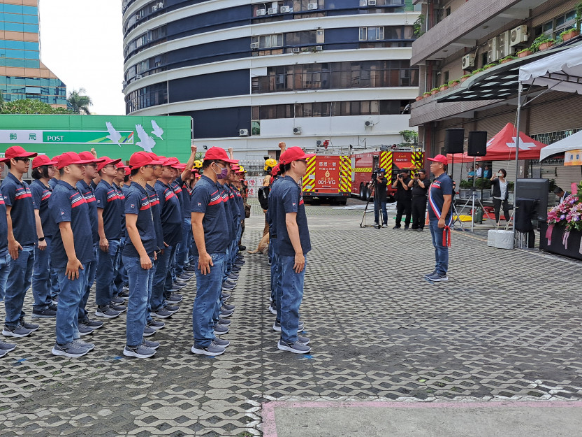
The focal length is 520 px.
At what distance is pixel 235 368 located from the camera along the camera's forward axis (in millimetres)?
4718

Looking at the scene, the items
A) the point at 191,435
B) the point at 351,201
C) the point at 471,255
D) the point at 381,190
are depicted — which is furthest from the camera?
the point at 351,201

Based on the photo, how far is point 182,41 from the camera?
181 ft

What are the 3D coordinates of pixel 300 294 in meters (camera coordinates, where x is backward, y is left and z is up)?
(-5.22, -0.09, -0.76)

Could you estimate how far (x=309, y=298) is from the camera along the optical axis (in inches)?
294

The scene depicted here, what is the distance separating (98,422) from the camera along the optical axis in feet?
11.9

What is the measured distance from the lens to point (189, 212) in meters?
8.60

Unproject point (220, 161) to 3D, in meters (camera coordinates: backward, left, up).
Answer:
(-5.06, 0.69, 0.56)

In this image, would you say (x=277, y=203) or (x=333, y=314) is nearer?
(x=277, y=203)

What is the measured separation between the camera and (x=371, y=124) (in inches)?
1897

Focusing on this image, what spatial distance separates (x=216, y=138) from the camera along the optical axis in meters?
53.3

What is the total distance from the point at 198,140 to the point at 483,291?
48.6 m

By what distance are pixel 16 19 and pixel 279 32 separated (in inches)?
1975

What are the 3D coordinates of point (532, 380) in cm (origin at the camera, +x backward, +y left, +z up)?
(-440, -205, -138)

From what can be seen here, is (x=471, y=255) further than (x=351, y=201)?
No

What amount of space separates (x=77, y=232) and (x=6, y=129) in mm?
20299

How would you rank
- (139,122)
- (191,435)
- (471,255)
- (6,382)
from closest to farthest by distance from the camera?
(191,435)
(6,382)
(471,255)
(139,122)

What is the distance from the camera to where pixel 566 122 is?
1886 cm

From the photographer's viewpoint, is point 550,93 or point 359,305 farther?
point 550,93

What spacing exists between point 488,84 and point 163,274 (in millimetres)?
13943

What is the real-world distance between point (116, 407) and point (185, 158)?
743 inches

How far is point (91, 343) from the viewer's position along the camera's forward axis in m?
5.32

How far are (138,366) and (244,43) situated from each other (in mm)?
50911
